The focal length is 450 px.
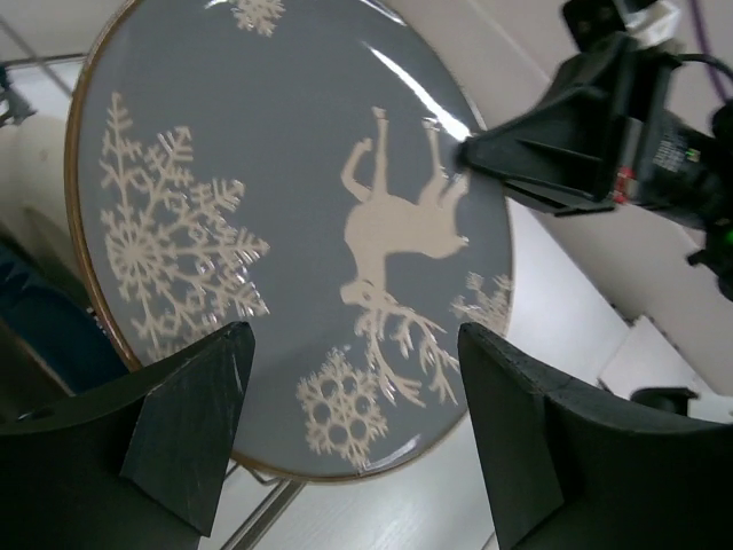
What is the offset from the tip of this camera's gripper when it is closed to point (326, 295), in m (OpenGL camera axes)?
(-0.011, 0.011, -0.032)

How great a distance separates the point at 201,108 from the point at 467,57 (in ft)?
2.40

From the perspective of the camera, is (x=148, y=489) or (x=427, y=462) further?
(x=427, y=462)

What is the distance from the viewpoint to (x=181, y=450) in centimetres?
9.6

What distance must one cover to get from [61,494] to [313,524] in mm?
399

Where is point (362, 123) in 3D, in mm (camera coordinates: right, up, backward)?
(-3, 73, -206)

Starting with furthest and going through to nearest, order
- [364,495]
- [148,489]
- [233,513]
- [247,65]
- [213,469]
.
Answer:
[364,495]
[233,513]
[247,65]
[213,469]
[148,489]

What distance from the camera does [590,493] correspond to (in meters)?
0.06

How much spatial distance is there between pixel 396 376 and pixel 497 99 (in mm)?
705

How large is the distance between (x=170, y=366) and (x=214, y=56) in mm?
117

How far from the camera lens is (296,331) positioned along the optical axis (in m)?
0.17

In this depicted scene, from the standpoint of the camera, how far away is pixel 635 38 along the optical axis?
253 millimetres

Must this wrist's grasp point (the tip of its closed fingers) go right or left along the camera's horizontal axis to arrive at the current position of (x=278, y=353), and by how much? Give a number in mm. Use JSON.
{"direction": "left", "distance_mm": 27}

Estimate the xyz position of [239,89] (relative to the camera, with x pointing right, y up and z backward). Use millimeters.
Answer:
(-49, 72, -168)

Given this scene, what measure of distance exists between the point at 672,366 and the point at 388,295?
0.71 m

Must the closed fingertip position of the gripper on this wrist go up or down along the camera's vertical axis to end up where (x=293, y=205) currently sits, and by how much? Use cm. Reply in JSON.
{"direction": "up", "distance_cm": 4.6}

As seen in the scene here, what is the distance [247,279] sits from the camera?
0.16 metres

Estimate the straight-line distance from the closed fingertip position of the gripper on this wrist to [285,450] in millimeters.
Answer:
47

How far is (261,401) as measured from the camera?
151 mm

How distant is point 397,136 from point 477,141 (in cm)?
5.0

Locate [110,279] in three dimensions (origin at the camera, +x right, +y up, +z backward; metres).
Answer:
(-0.076, 0.001, -0.131)

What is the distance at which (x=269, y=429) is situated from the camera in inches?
5.90

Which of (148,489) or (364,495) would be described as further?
(364,495)

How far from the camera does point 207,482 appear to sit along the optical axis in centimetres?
11.1

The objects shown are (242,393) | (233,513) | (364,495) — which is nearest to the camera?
(242,393)

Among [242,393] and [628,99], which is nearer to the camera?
[242,393]

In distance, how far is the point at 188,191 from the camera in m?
0.15
